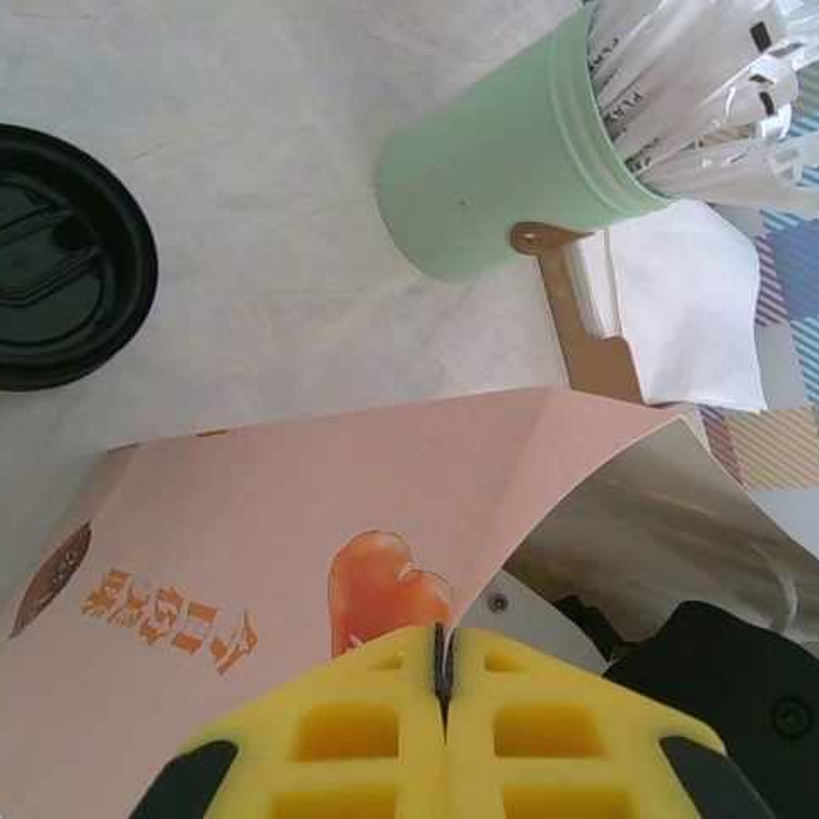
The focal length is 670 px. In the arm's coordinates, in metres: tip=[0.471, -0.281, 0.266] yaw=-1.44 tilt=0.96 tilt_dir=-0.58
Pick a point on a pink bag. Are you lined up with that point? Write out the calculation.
Pink bag: at (244, 546)
Going straight down, the gripper lands at: (256, 634)
Gap right in the image ≈ 0.008 m
Gap up in the image ≈ 0.018 m
Image right, in the arm's axes = (cos(yaw), sin(yaw)) = (cos(-1.44), sin(-1.44)) = (0.130, -0.991)
Image up, in the arm's axes = (-sin(yaw), cos(yaw)) = (0.991, 0.130)
Move = gap right * image right + gap up * image up = 0.008 * (0.130, -0.991) + 0.018 * (0.991, 0.130) = (0.019, -0.006) m
Goal = tip + move = (0.471, -0.281) + (0.019, -0.006) = (0.490, -0.287) m
Distance to move = sqrt(0.019^2 + (-0.006)^2) = 0.01992 m
Lined up (within 0.02 m)? 0.01992 < 0.02, so yes
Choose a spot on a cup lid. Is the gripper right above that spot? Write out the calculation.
Cup lid: at (23, 256)
Going straight down, the gripper lands at: (256, 634)
Gap right in the image ≈ -0.025 m
Gap up in the image ≈ 0.126 m
Image right, in the arm's axes = (cos(yaw), sin(yaw)) = (cos(-1.44), sin(-1.44)) = (0.130, -0.991)
Image up, in the arm's axes = (-sin(yaw), cos(yaw)) = (0.991, 0.130)
Move = gap right * image right + gap up * image up = -0.025 * (0.130, -0.991) + 0.126 * (0.991, 0.130) = (0.122, 0.041) m
Goal = tip + move = (0.471, -0.281) + (0.122, 0.041) = (0.593, -0.240) m
Distance to move = sqrt(0.122^2 + 0.041^2) = 0.129 m
Lined up (within 0.02 m)? 0.129 >= 0.02, so no
